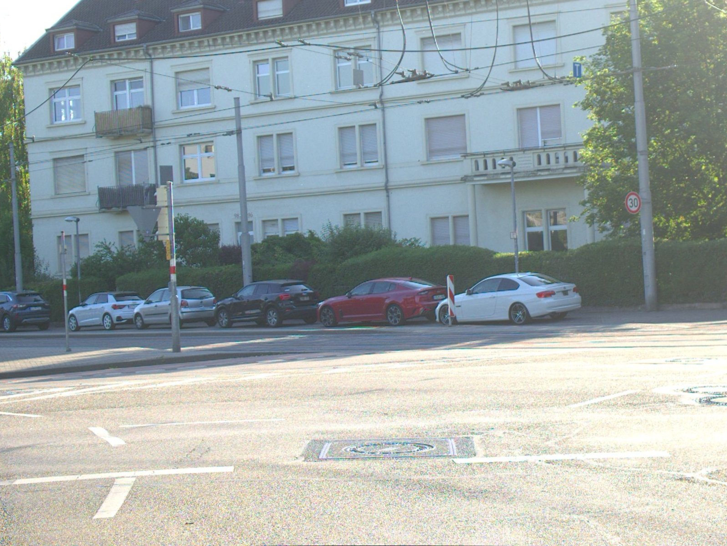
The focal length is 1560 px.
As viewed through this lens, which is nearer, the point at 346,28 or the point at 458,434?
the point at 458,434

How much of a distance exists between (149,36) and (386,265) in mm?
29706

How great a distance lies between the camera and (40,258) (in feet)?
244

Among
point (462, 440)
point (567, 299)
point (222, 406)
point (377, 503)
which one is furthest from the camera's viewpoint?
point (567, 299)

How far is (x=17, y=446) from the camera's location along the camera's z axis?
13136mm

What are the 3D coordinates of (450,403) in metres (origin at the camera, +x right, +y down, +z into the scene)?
(0.86, 1.29, 15.53)

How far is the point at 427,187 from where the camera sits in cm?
6874

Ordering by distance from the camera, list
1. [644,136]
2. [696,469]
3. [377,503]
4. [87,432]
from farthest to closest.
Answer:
[644,136]
[87,432]
[696,469]
[377,503]

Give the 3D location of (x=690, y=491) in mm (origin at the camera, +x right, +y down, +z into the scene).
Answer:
(2040, 1353, 9717)

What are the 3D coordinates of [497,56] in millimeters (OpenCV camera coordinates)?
(5746, -9258, 66912)

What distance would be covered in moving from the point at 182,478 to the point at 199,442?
2106mm

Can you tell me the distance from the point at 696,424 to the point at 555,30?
178ft

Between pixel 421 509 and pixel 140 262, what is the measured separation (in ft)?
193

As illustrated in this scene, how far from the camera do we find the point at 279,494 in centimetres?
993

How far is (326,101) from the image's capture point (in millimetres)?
71172

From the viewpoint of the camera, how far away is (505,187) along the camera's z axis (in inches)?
2631

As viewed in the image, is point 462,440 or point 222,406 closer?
point 462,440

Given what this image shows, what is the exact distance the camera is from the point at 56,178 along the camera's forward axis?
260 ft

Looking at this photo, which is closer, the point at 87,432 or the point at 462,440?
the point at 462,440

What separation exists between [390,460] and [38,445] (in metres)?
3.37

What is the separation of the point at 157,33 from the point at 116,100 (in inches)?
153

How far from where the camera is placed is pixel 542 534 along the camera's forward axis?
8.32 metres

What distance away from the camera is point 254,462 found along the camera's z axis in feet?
37.6
